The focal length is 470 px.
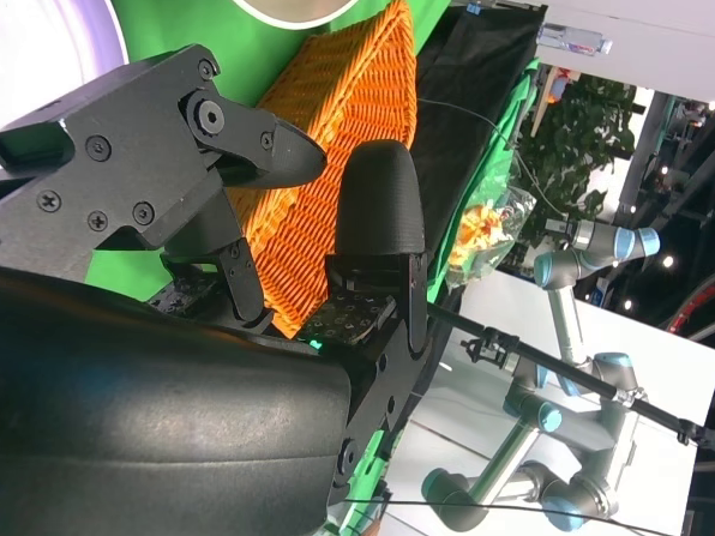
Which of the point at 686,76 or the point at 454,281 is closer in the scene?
the point at 454,281

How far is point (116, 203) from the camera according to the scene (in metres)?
0.092

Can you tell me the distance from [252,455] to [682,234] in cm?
580.3

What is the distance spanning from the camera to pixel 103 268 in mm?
308

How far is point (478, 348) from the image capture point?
145.5 cm

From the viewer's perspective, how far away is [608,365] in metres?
1.541

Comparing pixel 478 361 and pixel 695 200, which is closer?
pixel 478 361

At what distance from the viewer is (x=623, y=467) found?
1472 mm

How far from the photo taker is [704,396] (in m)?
1.620

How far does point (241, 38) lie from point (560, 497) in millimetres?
1586

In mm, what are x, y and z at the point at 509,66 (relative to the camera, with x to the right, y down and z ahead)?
(350, -466, 1065)

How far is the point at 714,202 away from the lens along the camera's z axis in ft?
14.768

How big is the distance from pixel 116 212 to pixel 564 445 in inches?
68.83

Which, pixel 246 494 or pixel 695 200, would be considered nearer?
pixel 246 494

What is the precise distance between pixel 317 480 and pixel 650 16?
2.557 metres

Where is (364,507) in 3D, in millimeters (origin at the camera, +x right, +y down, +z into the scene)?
(19, 669, 1294)

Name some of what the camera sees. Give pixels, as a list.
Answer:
- basket [338,124]

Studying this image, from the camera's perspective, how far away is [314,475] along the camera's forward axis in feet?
0.312
